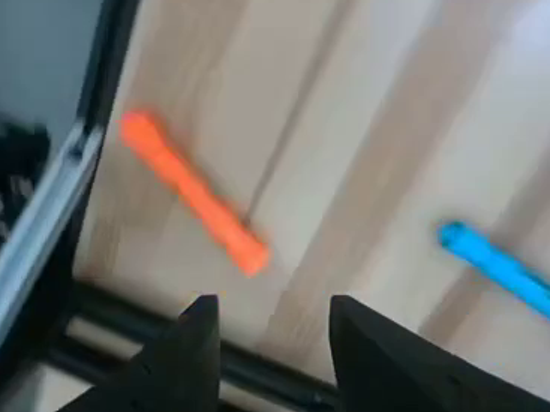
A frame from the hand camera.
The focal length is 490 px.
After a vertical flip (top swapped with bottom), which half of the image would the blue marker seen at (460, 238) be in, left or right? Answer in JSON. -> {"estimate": "right"}
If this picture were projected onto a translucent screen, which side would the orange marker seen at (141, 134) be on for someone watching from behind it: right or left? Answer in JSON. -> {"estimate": "right"}
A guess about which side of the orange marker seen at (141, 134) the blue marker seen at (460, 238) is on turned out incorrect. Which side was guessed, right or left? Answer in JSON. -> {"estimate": "left"}
